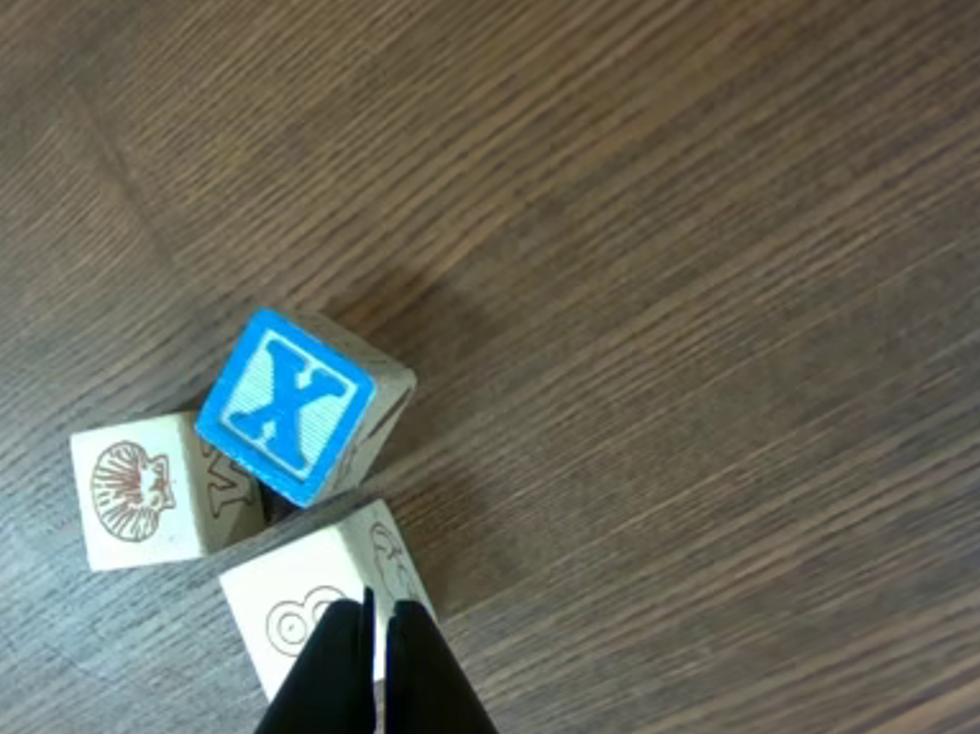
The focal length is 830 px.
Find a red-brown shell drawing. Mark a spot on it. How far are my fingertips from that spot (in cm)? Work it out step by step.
Where the fingertips would meet: pixel (376, 640), depth ≈ 9.5 cm
Red-brown shell drawing: pixel (134, 494), depth ≈ 17.3 cm
Forward = object depth − fingertip depth = 17.3 − 9.5 = 7.8 cm
Right of the fingertips ≈ -5.1 cm
Down from the fingertips ≈ -0.2 cm
Total distance = √(forward² + right² + down²) = √(7.8² + (-5.1)² + (-0.2)²) = 9.3 cm
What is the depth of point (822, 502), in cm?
16.0
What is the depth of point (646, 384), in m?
0.17
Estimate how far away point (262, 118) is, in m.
0.20
